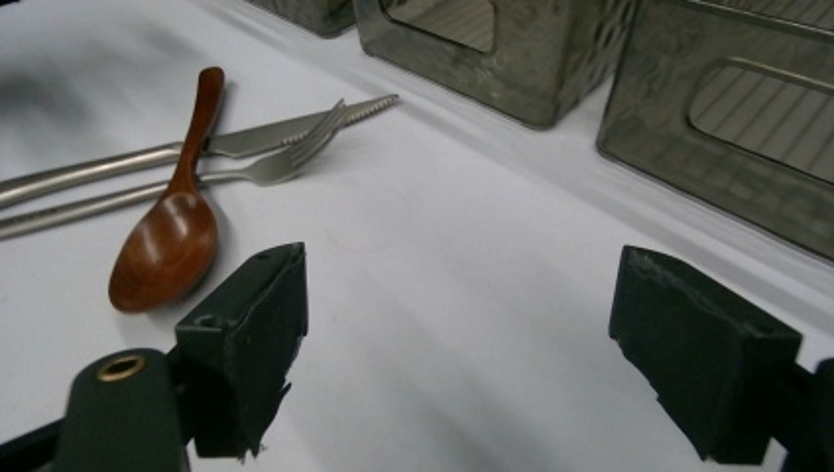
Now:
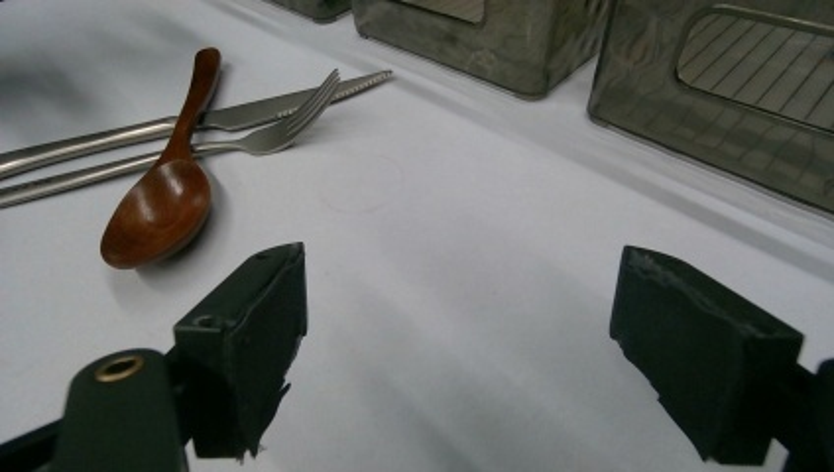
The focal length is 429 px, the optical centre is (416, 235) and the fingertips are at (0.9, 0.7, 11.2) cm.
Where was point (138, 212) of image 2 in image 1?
[144, 248]
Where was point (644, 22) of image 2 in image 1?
[654, 61]
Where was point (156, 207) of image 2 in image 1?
[162, 242]
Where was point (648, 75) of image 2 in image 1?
[656, 111]
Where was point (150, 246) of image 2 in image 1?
[158, 287]
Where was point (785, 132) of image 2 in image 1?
[790, 180]
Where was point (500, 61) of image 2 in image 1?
[508, 89]
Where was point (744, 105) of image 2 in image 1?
[747, 151]
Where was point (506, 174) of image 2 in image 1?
[514, 211]
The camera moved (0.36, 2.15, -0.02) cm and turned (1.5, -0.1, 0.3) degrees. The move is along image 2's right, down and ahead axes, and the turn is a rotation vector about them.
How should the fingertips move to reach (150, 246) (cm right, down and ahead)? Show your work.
Match in image 1: (158, 287)
Lens distortion: small
With the camera's turn undone = (158, 287) rotated by (-1.5, 0.1, -0.3) degrees = (158, 300)
Parallax in y = 300 - 246 = 54 px
Pixels from centre = 300 - 235 = 65 px
Depth = (focal length * move down - pixels from centre * move ahead) / parallax = (429 * 2.15 - 65 * (-0.02)) / 54 = (922.35 - (-1.3)) / 54 = 923.65 / 54 = 17.1 cm
Right of the camera = (x - centre x) * depth / focal length = (150 - 416) * 17.1 / 429 = -10.6 cm
Down from the camera = (y - centre y) * depth / focal length = (246 - 235) * 17.1 / 429 = 0.4 cm
Offset = (right, down, depth) - fingertips = (-10.6, 0.4, 17.1) - (0.9, 0.7, 11.2) = (-11.5, -0.3, 5.9) cm
Between the fingers? no
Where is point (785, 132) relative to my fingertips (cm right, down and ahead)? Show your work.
Match in image 1: (790, 180)
Lens distortion: small
With the camera's turn undone = (790, 180) rotated by (-1.5, 0.1, -0.3) degrees = (790, 189)
Parallax in y = 189 - 132 = 57 px
Pixels from centre = 189 - 235 = -46 px
Depth = (focal length * move down - pixels from centre * move ahead) / parallax = (429 * 2.15 - (-46) * (-0.02)) / 57 = (922.35 - 0.92) / 57 = 921.43 / 57 = 16.2 cm
Right of the camera: about 14.1 cm
Down from the camera: about -3.9 cm
Offset = (right, down, depth) - fingertips = (14.1, -3.9, 16.2) - (0.9, 0.7, 11.2) = (13.2, -4.6, 5.0) cm
Between the fingers? no
